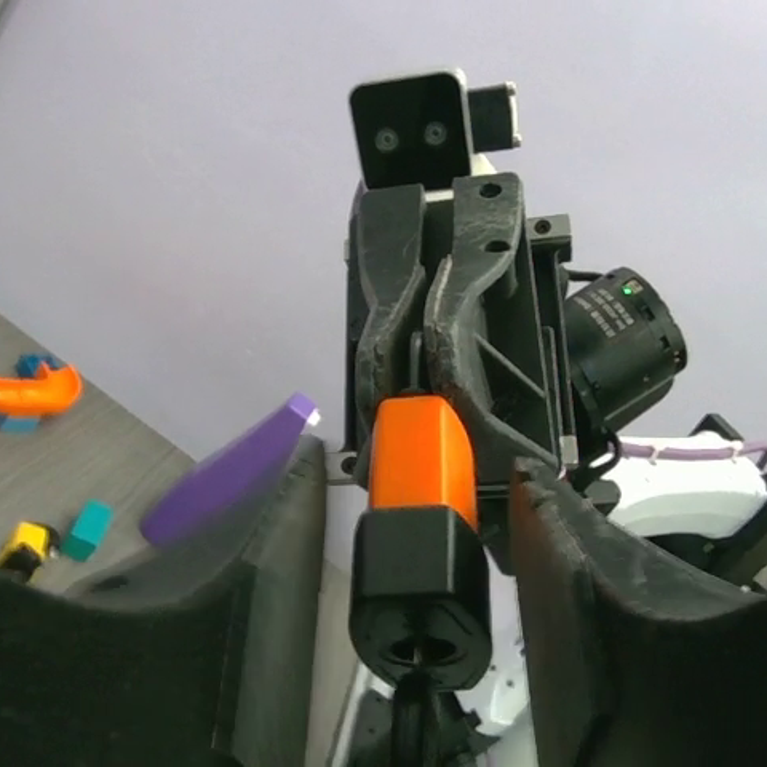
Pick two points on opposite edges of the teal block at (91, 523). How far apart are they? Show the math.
Actual span ≈ 5.3 cm
Endpoints: (73, 558), (103, 503)
Apparent span = √((103 - 73)² + (558 - 503)²) = 63 px
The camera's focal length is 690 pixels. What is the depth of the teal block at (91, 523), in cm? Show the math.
Distance = focal length × actual span / apparent span = 690 × 5.3 / 63 = 58.0 cm
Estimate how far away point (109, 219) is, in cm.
78.2
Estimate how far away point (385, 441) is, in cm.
13.3
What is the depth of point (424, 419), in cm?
13.5
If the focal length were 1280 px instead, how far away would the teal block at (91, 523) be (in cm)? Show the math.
Distance = focal length × actual span / apparent span = 1280 × 5.3 / 63 = 107.7 cm
